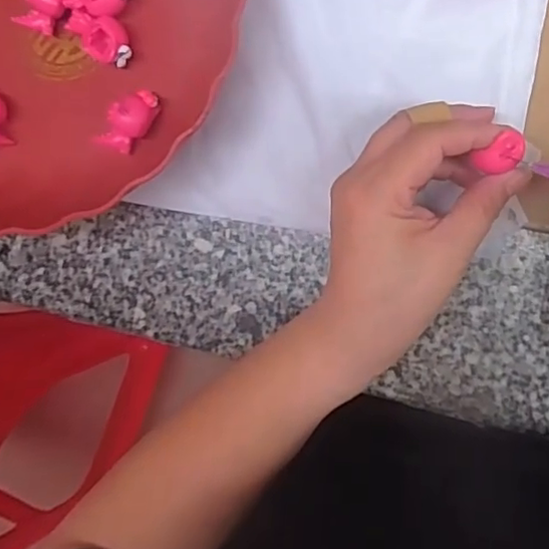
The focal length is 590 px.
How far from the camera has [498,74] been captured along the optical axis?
0.282 m

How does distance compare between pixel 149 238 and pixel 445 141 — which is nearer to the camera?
pixel 445 141

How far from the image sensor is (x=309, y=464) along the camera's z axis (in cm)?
32.5

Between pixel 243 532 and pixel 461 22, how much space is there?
26.9 cm

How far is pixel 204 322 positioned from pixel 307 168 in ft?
0.343

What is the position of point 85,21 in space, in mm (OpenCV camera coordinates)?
(-103, -140, 322)

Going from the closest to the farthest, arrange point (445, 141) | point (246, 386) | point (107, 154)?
point (445, 141) → point (246, 386) → point (107, 154)

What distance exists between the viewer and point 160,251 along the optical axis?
0.358m

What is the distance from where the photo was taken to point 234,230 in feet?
1.131

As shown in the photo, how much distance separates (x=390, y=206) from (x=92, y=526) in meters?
0.208

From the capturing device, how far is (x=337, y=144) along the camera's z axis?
0.310 meters

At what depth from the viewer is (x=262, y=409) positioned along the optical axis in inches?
12.01

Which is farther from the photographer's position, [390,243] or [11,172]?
[11,172]

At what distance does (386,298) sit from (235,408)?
102 mm

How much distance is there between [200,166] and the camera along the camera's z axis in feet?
1.122

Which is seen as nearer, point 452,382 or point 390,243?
point 390,243

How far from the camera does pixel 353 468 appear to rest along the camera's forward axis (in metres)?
0.331

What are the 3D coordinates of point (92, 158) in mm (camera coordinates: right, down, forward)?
(-101, -68, 347)

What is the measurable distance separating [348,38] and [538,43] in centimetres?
10.1

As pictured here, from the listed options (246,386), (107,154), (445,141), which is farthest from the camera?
(107,154)

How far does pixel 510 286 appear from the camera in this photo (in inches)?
12.17

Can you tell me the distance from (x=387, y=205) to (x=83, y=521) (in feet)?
0.696

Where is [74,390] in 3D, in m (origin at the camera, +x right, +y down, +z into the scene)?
(-0.260, 0.143, 0.908)
